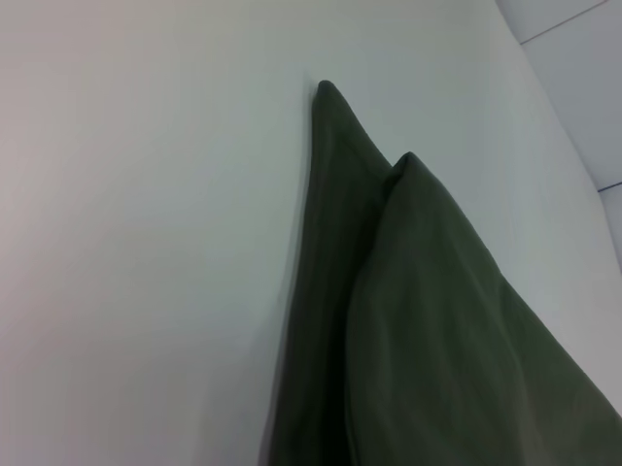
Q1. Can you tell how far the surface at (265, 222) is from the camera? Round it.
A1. 23 cm

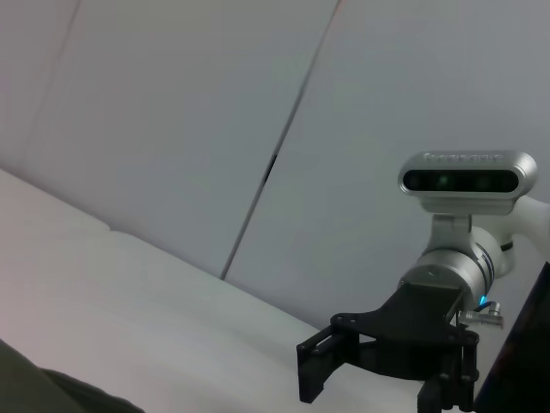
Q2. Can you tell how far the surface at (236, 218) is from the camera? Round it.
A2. 86 cm

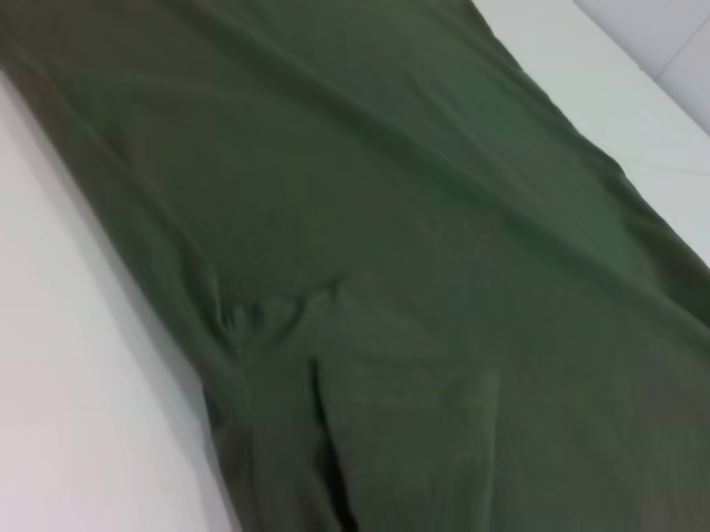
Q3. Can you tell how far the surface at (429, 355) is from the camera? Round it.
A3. 33 cm

